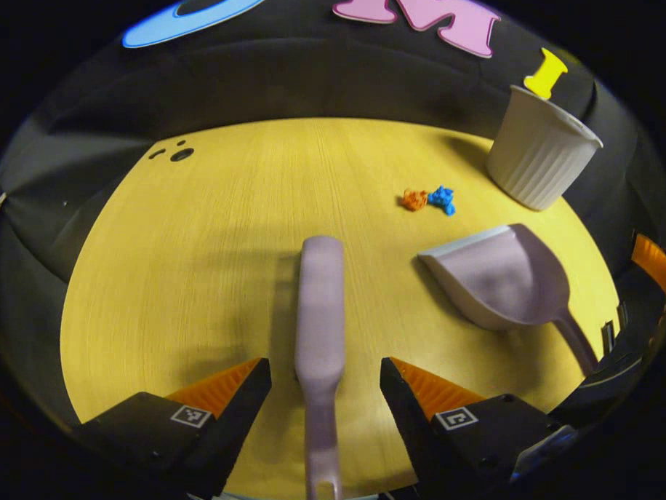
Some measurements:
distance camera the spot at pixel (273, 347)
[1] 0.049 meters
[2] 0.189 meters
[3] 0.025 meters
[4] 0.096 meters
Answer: 2
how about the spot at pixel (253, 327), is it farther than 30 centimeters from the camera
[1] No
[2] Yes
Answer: 1
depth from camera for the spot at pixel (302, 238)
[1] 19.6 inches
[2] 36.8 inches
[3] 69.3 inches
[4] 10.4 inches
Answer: 4
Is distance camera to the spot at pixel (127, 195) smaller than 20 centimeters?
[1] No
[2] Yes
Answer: 1
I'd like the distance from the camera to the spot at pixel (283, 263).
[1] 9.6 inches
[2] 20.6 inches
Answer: 1
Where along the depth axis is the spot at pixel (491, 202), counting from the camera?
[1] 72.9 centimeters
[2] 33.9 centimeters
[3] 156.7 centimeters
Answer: 2
